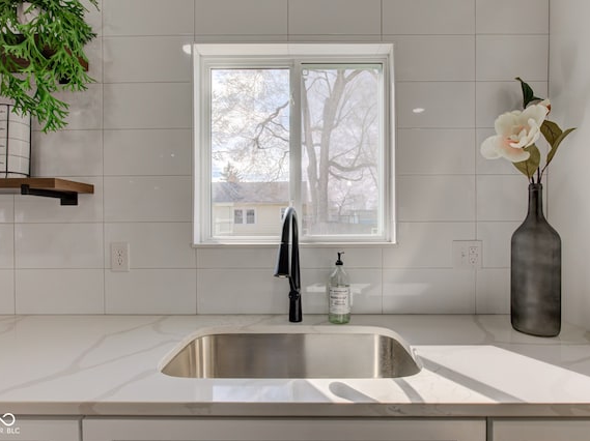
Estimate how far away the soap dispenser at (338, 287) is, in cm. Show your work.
Edges: (339, 251), (339, 324)
Physical span: about 25.3 cm
Span in pixels = 324 - 251 = 73 px
Focal length: about 340 px
Depth = focal length * physical span / span in pixels = 340 * 25.3 / 73 = 117.8 cm
